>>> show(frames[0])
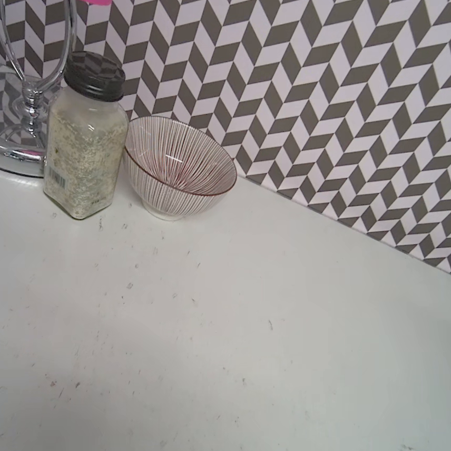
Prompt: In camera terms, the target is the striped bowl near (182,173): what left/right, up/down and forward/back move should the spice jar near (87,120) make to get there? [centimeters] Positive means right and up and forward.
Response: +7.1, -0.3, +12.3

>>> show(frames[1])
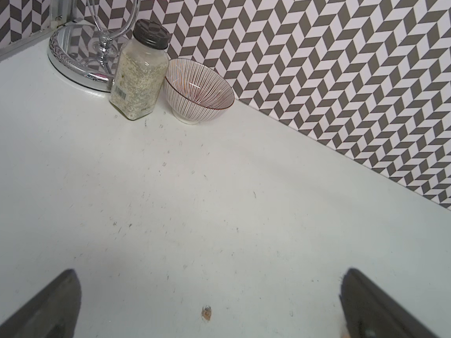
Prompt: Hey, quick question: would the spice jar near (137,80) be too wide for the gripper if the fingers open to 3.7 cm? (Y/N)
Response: Y

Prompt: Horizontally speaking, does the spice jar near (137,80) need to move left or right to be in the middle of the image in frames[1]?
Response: right

